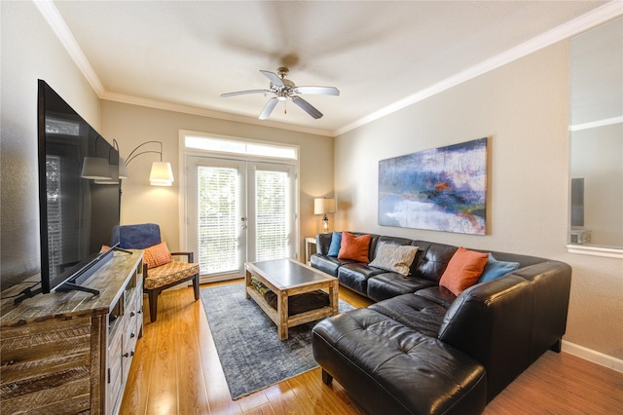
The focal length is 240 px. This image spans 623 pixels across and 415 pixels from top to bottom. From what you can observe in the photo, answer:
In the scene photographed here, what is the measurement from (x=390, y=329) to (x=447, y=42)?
252 centimetres

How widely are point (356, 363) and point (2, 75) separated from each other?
8.41ft

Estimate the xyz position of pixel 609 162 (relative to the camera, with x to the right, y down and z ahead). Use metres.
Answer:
(2.35, -0.36, 1.92)

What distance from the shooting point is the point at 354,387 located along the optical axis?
137 cm

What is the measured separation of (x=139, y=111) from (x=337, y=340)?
3.93 m

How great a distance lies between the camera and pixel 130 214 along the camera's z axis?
3.41 m

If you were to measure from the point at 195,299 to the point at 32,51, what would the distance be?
2727 millimetres

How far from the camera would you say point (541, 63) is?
7.23 ft

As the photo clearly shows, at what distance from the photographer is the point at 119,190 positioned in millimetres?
2438

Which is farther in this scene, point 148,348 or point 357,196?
point 357,196

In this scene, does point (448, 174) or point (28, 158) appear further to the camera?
point (448, 174)

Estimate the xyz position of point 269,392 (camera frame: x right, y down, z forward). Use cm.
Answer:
(-29, 126, 166)

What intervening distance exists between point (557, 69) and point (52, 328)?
12.6 feet

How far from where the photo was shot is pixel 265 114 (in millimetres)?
2947

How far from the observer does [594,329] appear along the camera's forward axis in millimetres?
1943

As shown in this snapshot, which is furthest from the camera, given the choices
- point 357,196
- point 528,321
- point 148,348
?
point 357,196

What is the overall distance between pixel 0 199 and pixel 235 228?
2.83m

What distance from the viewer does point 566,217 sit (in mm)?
2084

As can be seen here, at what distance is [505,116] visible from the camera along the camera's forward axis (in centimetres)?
246

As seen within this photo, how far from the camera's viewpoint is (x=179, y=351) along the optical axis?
2105 millimetres

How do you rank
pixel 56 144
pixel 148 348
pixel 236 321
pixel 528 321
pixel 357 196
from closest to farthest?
1. pixel 56 144
2. pixel 528 321
3. pixel 148 348
4. pixel 236 321
5. pixel 357 196

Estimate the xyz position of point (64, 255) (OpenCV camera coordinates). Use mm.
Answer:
(-1346, 263, 1327)

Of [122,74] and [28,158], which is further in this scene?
[122,74]
